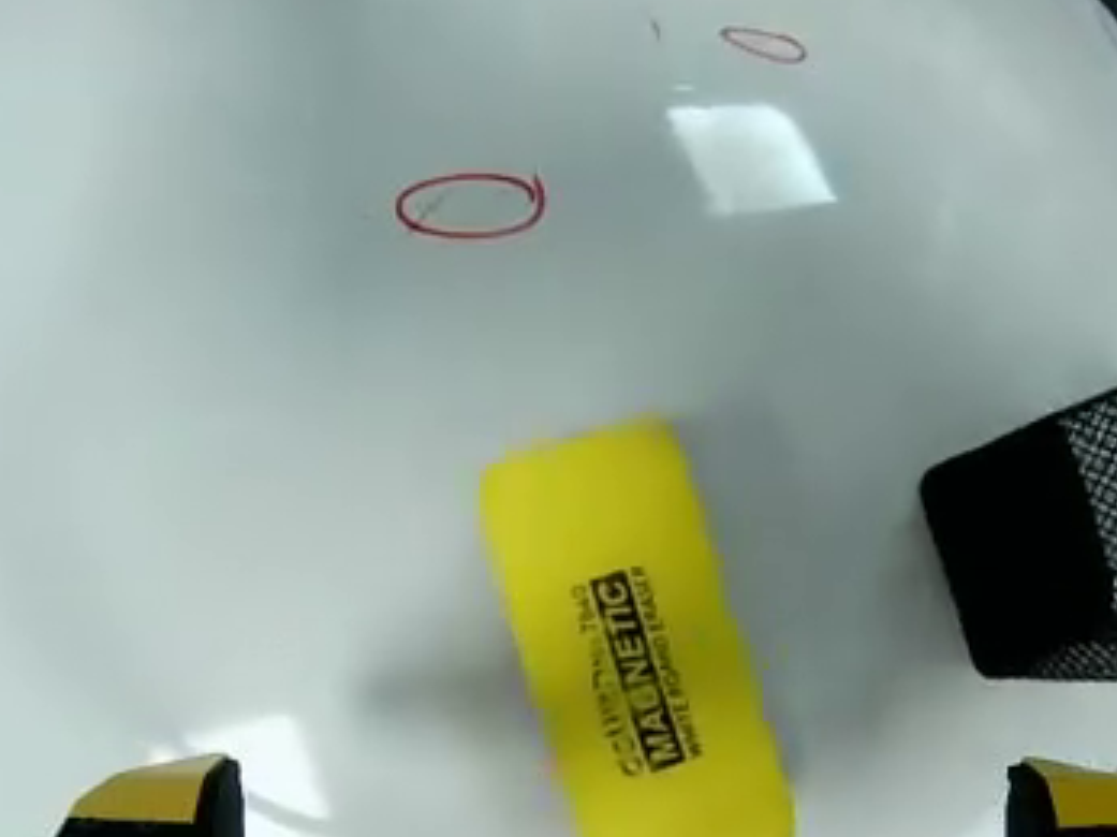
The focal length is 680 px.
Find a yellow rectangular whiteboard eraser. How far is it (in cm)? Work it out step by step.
Pixel: (642, 674)
Opposite edges: (532, 695), (734, 630)
Apparent size = √((734 - 532)² + (695 - 630)²) = 212 px
Real size ≈ 4.8 cm
Depth = focal length · real size / apparent size = 680 · 4.8 / 212 = 15.4 cm
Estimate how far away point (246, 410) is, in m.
0.17
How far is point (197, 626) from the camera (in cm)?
15.2
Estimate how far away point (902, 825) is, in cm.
17.3
